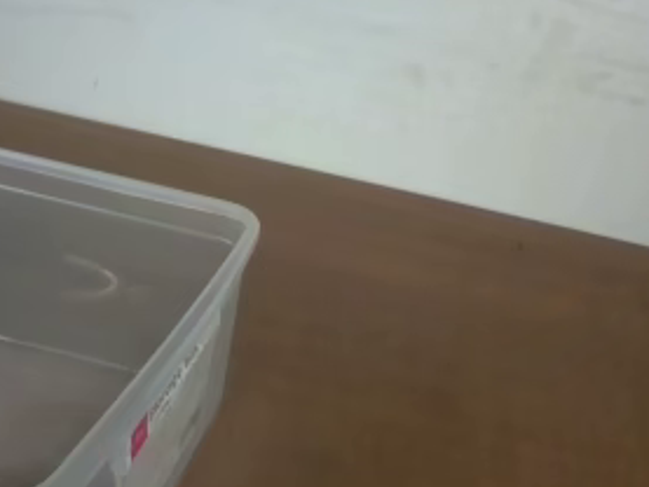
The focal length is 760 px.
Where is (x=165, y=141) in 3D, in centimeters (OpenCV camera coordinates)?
(-13.2, -8.5, 65.6)

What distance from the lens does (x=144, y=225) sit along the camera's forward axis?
1.131 feet

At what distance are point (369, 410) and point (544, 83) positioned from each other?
31.1 cm

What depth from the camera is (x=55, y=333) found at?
1.282 ft

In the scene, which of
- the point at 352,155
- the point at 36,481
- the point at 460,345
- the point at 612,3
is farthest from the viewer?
the point at 352,155

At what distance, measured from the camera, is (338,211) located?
57.7 cm

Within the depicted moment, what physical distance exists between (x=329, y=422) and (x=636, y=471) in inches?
6.02

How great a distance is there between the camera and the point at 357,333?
1.435 feet

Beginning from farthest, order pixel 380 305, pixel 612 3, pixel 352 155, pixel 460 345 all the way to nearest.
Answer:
pixel 352 155 > pixel 612 3 > pixel 380 305 > pixel 460 345

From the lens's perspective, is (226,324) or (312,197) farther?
(312,197)

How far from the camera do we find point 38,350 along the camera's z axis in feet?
1.285

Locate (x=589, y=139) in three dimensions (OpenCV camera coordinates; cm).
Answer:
(20.5, -8.0, 57.2)

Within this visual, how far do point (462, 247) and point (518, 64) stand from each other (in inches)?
5.73

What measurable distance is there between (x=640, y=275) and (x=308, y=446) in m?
0.319

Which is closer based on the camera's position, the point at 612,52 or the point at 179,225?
the point at 179,225

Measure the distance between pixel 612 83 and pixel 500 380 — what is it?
0.265 meters

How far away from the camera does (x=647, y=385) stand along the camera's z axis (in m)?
0.424

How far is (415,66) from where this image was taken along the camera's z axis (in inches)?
23.18

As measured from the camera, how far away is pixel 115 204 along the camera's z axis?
13.56 inches

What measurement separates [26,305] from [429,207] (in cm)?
32.5

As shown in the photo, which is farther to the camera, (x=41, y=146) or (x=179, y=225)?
(x=41, y=146)

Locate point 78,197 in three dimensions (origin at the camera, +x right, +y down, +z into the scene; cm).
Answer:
(-10.8, -2.0, 34.9)

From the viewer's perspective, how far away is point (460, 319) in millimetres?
465
